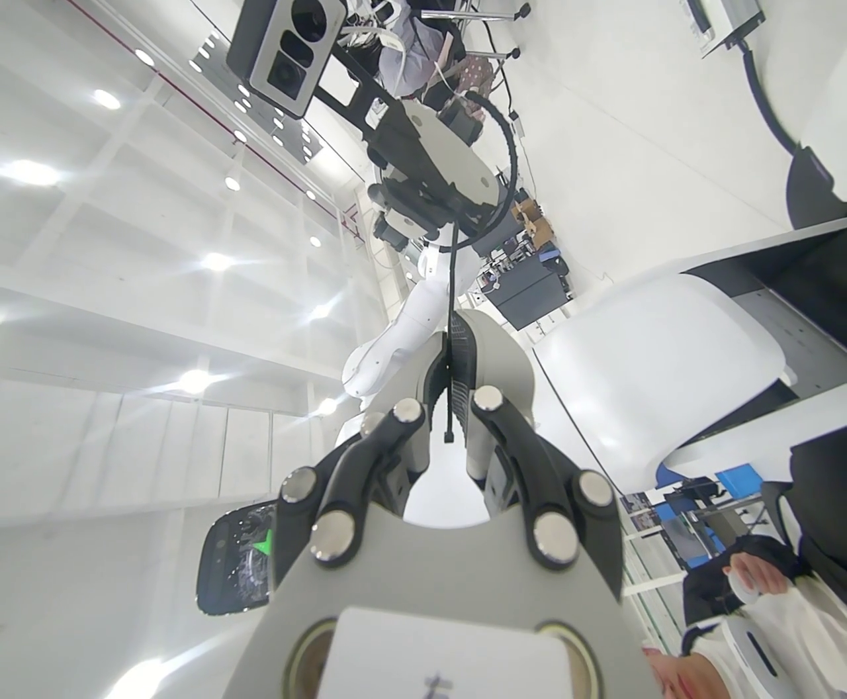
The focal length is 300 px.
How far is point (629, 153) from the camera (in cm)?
160.9
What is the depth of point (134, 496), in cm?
314.0
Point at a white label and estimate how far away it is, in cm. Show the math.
Position in the image: (380, 654)
Edges: (329, 653), (566, 653)
Size in pixels = 566 - 329 = 237 px
Actual size ≈ 3.7 cm
Distance from the camera = focal length · actual size / size in pixels = 300 · 3.7 / 237 = 4.7 cm
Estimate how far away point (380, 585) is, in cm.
5.4
